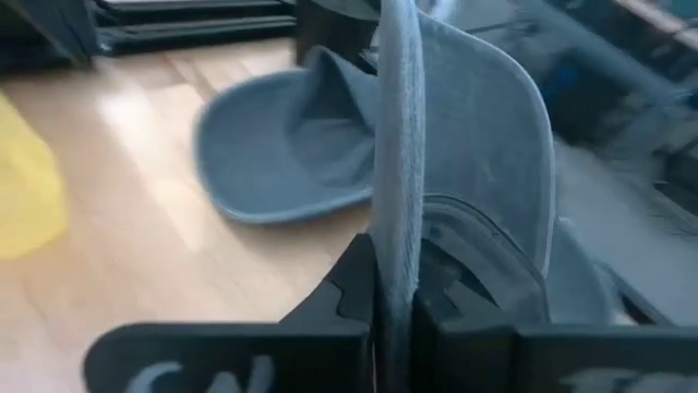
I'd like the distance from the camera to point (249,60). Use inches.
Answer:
18.0 in
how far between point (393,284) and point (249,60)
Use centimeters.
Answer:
45.2 cm
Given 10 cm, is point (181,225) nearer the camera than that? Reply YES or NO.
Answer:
NO
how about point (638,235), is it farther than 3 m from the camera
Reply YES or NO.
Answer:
NO
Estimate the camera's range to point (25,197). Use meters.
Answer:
0.258 m
